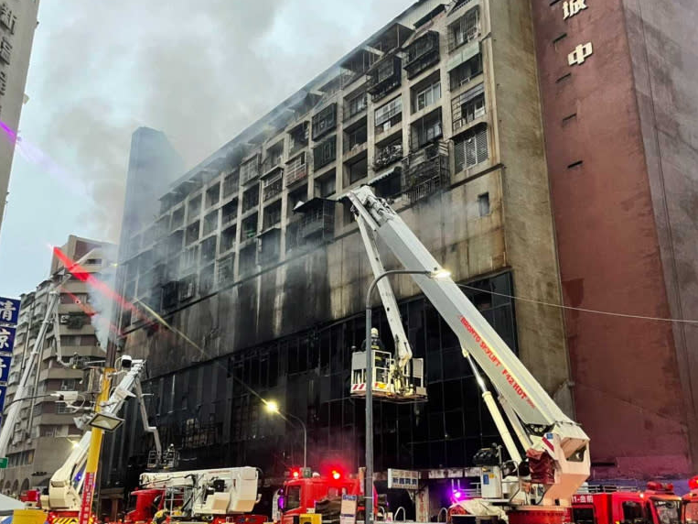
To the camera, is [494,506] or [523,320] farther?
[523,320]

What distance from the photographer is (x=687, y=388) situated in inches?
1026

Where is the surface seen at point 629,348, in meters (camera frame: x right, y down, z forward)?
(11.77, 3.62, 27.60)

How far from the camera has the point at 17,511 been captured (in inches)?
352

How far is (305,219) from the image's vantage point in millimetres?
42296

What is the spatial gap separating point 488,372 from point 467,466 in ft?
41.1

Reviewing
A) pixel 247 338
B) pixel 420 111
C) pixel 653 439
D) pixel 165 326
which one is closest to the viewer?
pixel 653 439

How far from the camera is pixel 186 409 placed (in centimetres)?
4840

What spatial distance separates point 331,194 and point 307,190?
2.68 meters

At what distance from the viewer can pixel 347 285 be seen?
37040 mm

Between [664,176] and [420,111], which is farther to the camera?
[420,111]

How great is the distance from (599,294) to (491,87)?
1131cm

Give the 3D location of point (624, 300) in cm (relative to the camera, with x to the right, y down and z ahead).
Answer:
(1181, 167, 2823)

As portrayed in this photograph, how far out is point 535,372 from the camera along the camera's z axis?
27.8 metres

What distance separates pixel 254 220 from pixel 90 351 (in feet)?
133

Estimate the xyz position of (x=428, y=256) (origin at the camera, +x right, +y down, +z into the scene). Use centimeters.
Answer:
(257, -16, 2121)

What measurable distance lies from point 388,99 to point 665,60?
14830mm

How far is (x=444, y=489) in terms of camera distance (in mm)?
29533

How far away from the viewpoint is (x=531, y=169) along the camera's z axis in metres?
32.4

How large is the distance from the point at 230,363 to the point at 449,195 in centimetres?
2090

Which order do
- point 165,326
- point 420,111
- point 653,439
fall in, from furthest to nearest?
point 165,326 → point 420,111 → point 653,439

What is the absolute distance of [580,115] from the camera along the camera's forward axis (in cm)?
3203

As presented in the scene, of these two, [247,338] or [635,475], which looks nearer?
[635,475]
